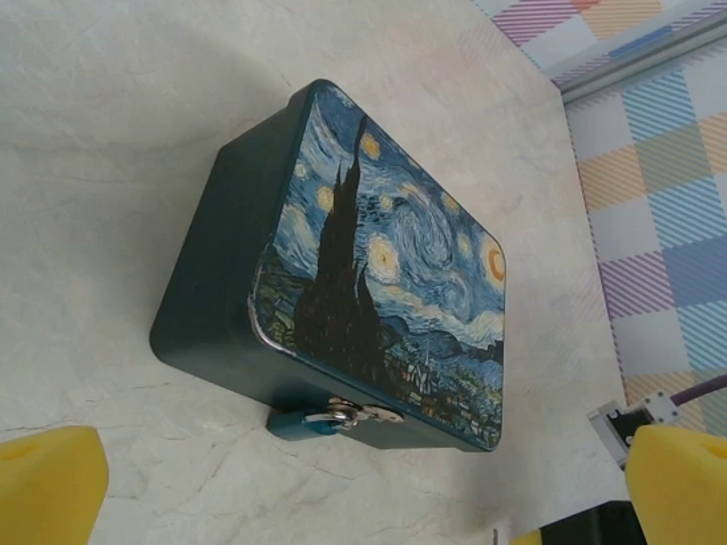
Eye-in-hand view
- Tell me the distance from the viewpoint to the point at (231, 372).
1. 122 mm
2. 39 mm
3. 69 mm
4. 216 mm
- 4.
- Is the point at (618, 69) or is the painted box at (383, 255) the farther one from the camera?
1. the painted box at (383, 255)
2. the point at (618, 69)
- 2.
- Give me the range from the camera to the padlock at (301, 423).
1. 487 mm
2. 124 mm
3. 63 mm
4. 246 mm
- 4.
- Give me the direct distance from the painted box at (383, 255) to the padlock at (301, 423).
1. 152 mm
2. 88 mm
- 2.
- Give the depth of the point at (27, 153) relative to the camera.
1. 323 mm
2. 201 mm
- 2.
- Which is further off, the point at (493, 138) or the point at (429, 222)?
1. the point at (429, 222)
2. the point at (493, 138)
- 2.
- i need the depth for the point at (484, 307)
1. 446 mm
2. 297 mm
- 2.
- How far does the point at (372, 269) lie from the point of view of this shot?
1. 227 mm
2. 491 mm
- 1.
